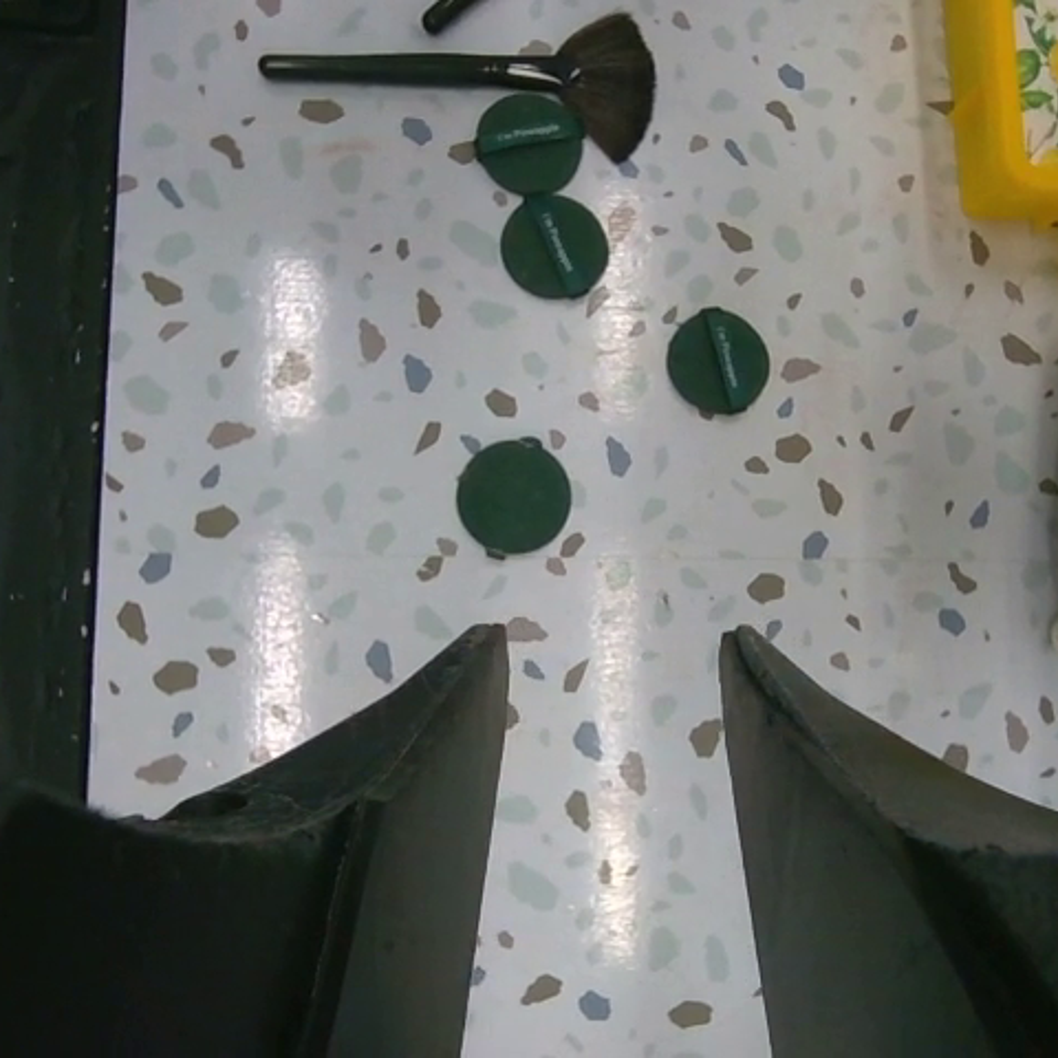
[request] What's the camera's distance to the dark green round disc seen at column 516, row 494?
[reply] ~0.41 m
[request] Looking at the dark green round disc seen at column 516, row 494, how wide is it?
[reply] ~0.05 m
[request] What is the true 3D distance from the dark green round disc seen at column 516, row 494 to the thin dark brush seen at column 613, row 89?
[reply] ~0.21 m
